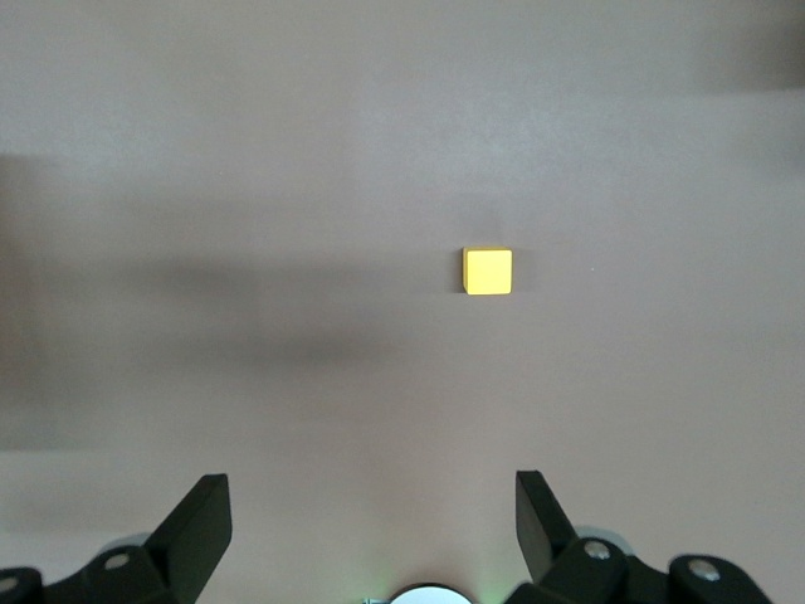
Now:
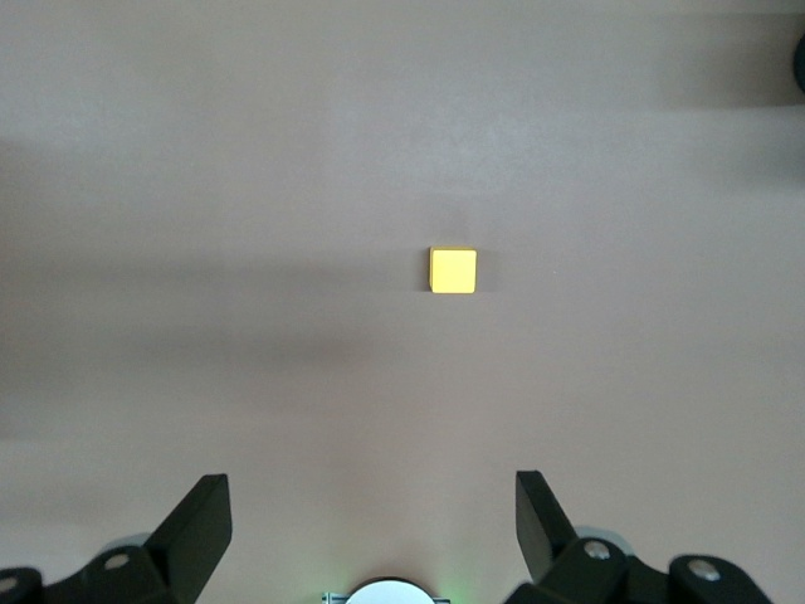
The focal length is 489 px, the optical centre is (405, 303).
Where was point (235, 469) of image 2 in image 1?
[272, 476]
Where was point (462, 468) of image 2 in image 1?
[500, 472]
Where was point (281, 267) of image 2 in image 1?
[312, 273]
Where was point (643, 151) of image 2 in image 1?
[683, 140]
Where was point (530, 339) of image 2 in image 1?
[568, 338]
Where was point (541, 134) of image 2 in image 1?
[575, 126]
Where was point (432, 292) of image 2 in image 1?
[466, 294]
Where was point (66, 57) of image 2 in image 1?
[96, 72]
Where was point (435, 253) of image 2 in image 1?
[470, 254]
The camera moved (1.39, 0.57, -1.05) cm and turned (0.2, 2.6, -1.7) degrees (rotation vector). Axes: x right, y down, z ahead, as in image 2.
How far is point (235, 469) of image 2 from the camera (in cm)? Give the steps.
Match in image 1: (272, 476)
Lens distortion: small
With the camera's turn undone = (272, 476) rotated by (-0.2, -2.6, 1.7) degrees = (242, 476)
Parallax in x = 242 - 235 = 7 px, too small to triangulate
Depth by eye ≈ 66.4 cm
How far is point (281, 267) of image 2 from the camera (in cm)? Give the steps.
Match in image 1: (312, 273)
Lens distortion: small
With the camera's turn undone = (312, 273) rotated by (-0.2, -2.6, 1.7) degrees = (290, 271)
Parallax in x = 290 - 281 = 9 px, too small to triangulate
Depth by eye ≈ 60.1 cm
